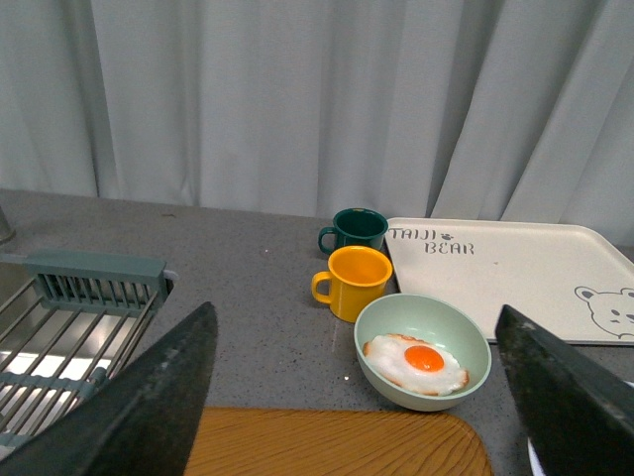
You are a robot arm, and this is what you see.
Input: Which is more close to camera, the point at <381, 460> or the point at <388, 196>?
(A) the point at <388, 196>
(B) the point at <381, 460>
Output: (B) the point at <381, 460>
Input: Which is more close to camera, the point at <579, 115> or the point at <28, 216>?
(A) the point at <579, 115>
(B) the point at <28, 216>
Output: (A) the point at <579, 115>
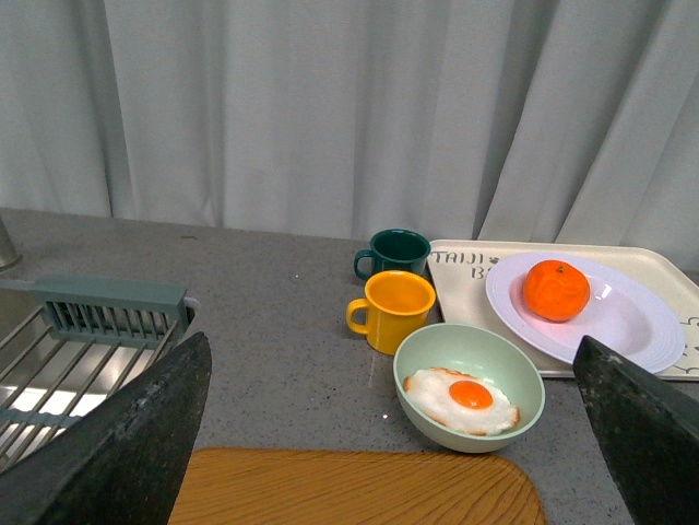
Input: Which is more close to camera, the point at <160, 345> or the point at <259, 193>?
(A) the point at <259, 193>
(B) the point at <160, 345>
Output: (B) the point at <160, 345>
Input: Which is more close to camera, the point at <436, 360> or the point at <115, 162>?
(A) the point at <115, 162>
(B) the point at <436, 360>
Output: (B) the point at <436, 360>
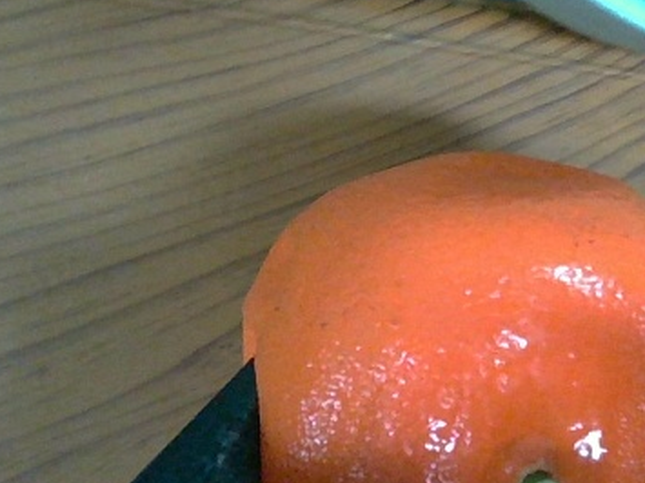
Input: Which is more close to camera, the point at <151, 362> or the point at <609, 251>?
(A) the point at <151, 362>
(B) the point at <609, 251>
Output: (B) the point at <609, 251>
